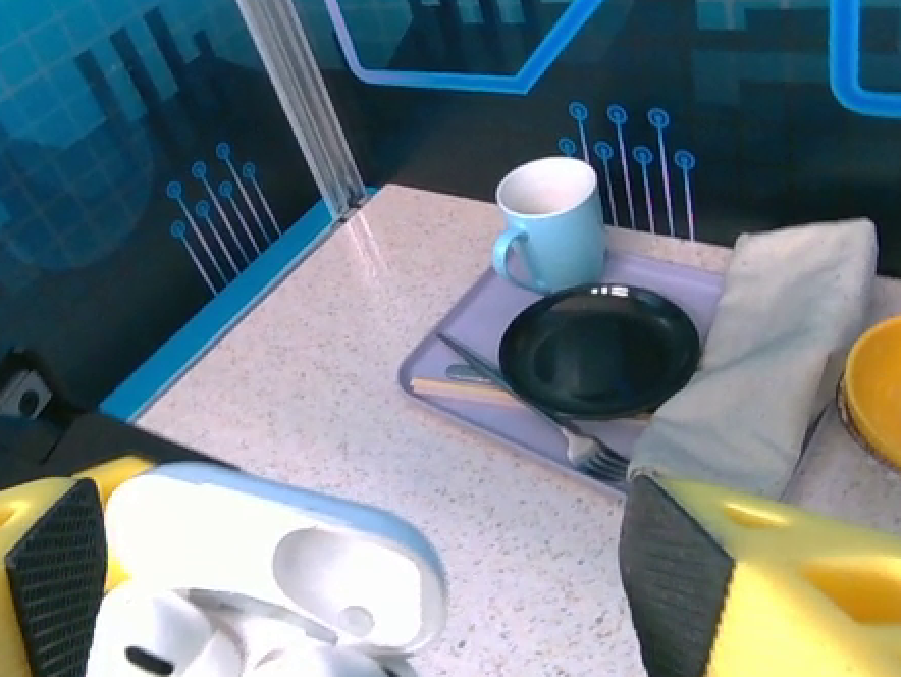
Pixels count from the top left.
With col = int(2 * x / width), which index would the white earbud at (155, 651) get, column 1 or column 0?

Column 0

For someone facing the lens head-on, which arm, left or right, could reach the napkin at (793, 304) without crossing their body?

Left

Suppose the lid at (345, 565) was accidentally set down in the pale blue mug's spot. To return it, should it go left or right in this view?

Left

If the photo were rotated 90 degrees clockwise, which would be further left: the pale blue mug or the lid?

The lid

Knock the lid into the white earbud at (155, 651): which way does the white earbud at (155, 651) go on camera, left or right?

Left

